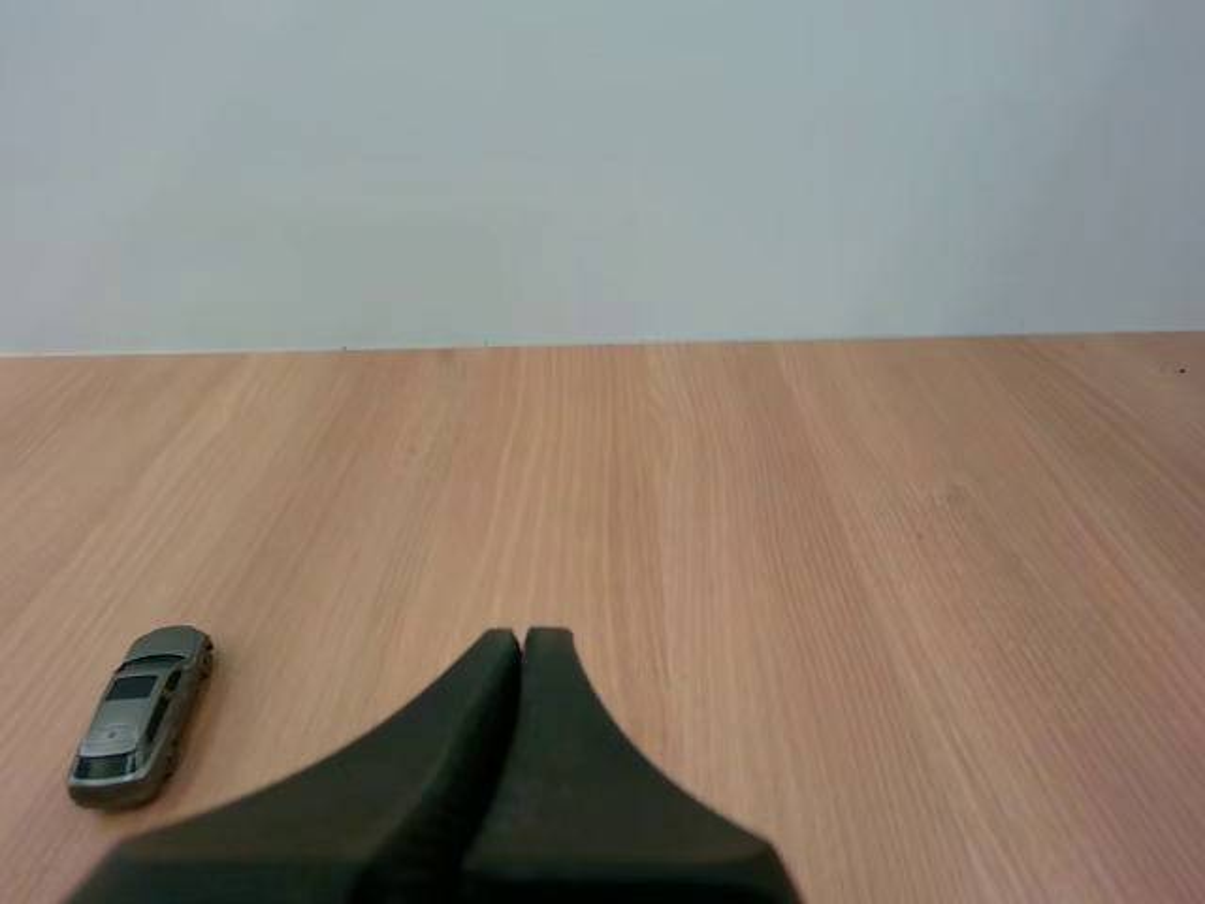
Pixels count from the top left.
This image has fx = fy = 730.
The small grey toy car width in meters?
0.027

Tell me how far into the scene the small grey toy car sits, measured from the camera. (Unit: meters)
0.222

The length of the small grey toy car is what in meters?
0.065

